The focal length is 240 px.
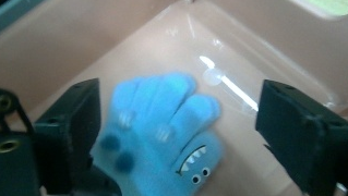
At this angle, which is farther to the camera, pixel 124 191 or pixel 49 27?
pixel 49 27

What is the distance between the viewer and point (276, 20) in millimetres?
168

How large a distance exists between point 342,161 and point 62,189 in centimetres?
7.9

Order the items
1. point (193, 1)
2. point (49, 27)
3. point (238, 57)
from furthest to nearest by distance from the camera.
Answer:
point (193, 1) → point (238, 57) → point (49, 27)

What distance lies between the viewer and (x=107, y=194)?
0.382 feet

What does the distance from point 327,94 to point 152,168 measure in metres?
0.128

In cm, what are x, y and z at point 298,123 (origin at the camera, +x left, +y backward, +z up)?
(-3.8, -7.7, -0.8)

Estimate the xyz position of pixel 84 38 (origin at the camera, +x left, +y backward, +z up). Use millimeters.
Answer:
(74, -188, 49)

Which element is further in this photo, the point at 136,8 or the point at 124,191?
the point at 136,8

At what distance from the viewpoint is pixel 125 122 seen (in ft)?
0.525

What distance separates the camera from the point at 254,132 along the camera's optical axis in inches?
6.60

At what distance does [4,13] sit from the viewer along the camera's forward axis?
0.141 metres

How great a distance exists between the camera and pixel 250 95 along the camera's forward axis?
7.01 inches

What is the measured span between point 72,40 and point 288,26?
0.160 m

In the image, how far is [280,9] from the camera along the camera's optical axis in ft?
0.519

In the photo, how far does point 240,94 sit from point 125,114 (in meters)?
0.085

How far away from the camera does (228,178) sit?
15.9 cm

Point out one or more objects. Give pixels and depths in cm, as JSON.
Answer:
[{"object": "blue glove", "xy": [159, 139], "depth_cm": 15.3}]
